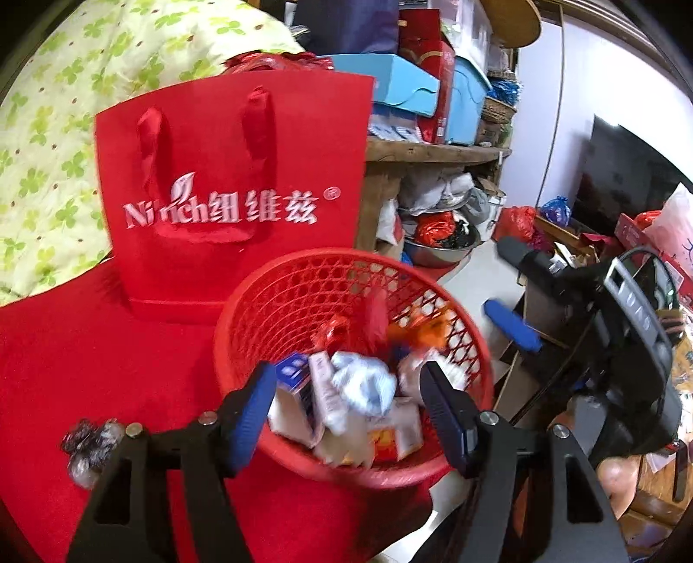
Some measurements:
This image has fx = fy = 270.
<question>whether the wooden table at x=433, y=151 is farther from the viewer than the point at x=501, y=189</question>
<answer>no</answer>
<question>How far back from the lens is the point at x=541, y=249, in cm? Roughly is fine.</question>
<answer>135 cm</answer>
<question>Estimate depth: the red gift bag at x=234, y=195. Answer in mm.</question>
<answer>260 mm</answer>
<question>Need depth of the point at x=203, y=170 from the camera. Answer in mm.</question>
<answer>236 mm</answer>
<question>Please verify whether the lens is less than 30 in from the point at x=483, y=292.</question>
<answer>no</answer>
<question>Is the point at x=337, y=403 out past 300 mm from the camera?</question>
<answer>no</answer>
